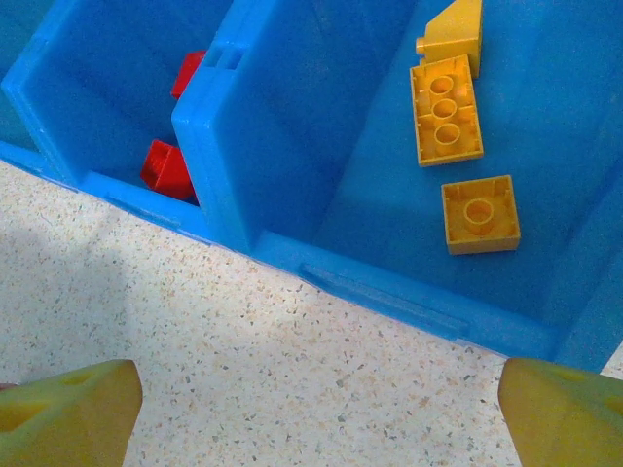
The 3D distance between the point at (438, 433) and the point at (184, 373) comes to 15.4 cm.
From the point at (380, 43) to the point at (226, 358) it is 21.7 cm.
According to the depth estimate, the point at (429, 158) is 20.4 cm from the camera.
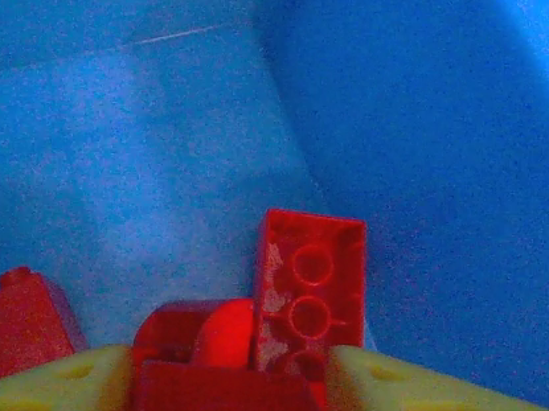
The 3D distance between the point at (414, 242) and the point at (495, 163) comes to 4.2 cm.
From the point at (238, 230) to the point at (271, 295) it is 3.5 cm.
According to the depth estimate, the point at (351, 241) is 16.5 cm from the camera.
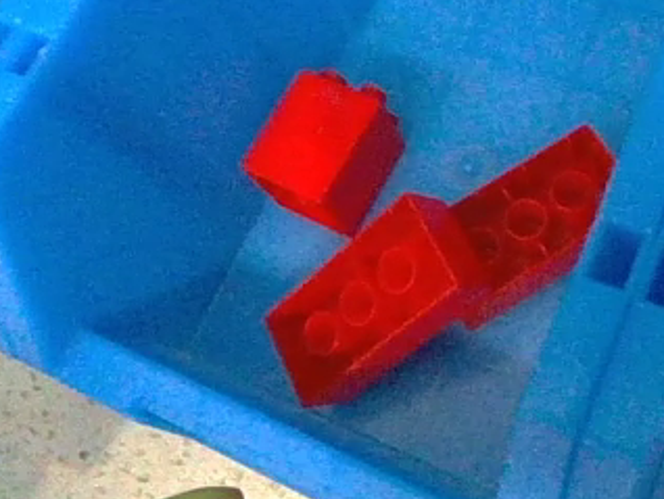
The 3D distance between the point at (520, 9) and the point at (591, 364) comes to 18.8 cm.
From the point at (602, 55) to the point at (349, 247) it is 11.4 cm.
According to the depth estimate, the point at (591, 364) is 13.3 cm from the camera.
